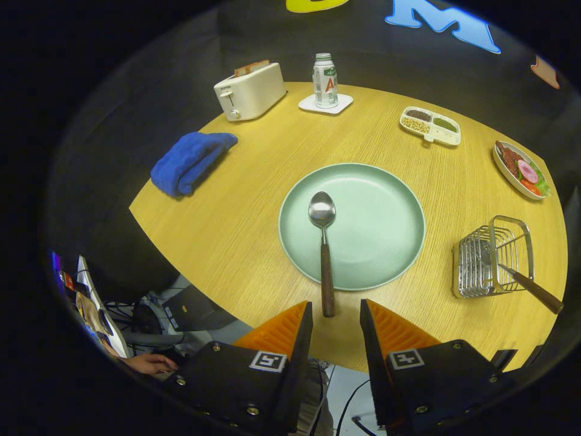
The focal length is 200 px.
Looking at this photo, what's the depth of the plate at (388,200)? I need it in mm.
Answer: 278
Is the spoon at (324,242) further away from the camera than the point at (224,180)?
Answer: no
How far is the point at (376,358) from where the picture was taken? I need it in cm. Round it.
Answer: 7
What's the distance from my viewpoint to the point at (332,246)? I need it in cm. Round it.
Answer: 27
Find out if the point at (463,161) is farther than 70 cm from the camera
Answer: no
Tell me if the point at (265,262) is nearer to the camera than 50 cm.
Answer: yes
